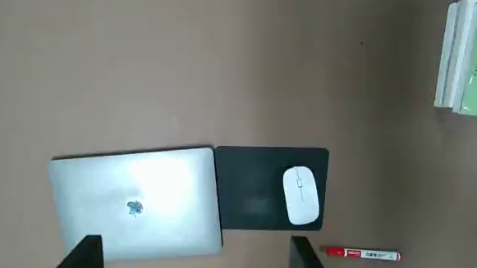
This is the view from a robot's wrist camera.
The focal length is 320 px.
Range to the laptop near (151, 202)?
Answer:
23.5 inches
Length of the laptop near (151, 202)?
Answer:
12.0 inches
